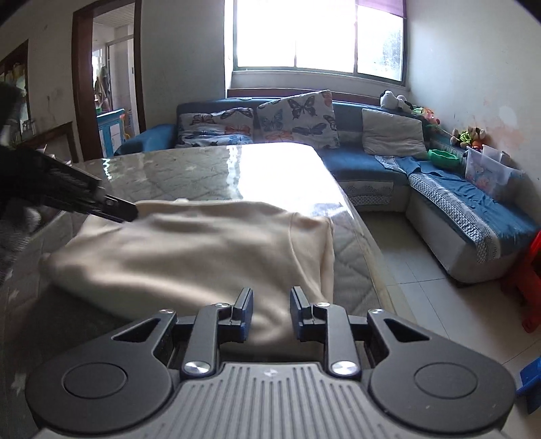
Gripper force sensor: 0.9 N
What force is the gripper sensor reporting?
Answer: 0.9 N
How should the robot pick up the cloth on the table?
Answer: Pinch an edge and lift gently.
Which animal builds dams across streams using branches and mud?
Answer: The beaver.
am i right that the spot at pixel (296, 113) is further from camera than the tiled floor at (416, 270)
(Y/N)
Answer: Y
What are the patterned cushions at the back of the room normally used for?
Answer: Leaning on or resting against.
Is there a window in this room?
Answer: Yes, there is a bright window in the back wall.
